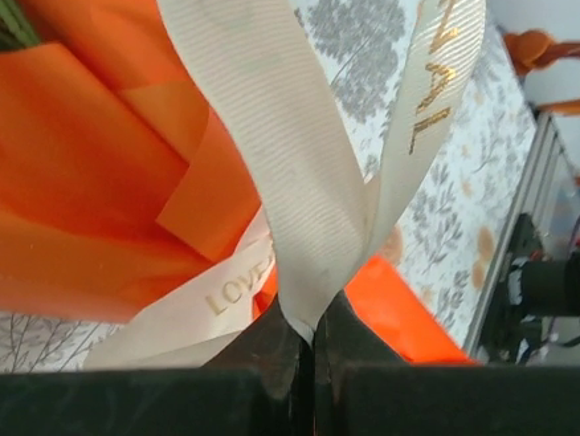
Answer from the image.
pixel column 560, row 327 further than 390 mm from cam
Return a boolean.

True

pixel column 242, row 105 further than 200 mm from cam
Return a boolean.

False

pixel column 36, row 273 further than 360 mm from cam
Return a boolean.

False

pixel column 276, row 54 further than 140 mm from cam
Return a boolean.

False

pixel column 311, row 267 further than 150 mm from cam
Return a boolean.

False

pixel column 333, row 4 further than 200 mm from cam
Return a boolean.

True

